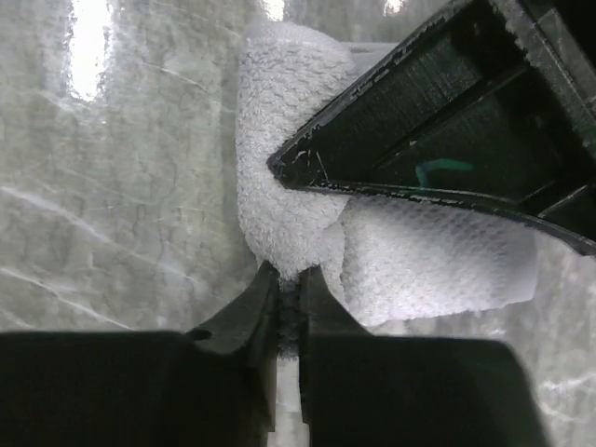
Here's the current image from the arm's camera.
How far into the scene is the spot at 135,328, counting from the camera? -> 154 mm
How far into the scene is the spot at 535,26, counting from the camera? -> 83 mm
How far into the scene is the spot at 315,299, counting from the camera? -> 99 mm
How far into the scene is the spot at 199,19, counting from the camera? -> 140 mm
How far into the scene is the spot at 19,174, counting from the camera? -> 131 mm
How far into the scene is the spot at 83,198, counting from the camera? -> 139 mm
